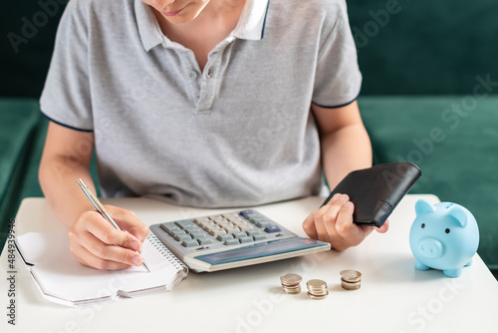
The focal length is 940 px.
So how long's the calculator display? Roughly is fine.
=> around 13 cm
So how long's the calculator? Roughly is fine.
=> around 19 cm
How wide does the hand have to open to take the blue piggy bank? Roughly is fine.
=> around 7 cm
